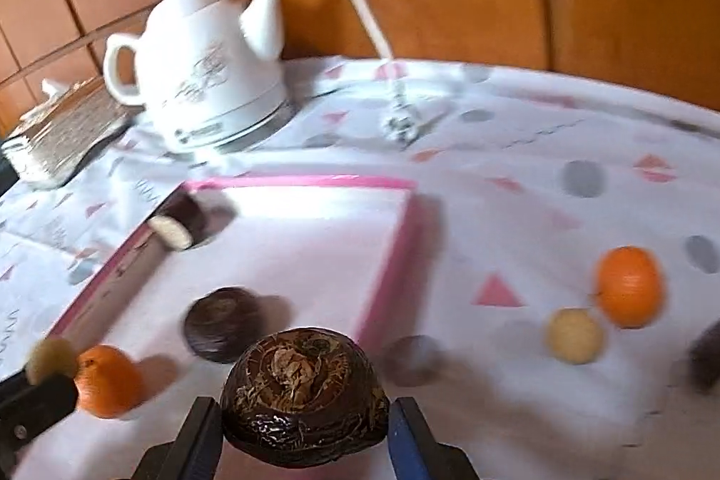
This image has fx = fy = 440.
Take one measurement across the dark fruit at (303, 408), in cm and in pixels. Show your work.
Actual size ≈ 4.0 cm
Edges: (278, 332), (322, 464)
Size in the image = √((322 - 278)² + (464 - 332)²) = 139 px
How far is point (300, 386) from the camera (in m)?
0.115
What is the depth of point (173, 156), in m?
0.464
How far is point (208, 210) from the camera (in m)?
0.344
